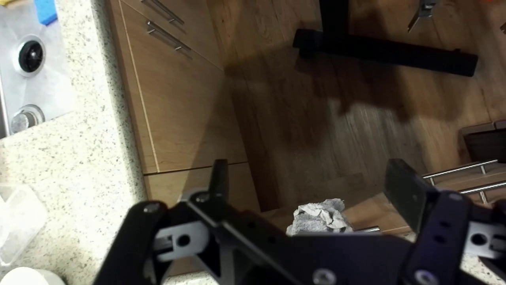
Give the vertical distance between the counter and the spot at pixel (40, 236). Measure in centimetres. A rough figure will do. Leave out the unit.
0

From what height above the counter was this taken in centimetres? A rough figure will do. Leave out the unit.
43

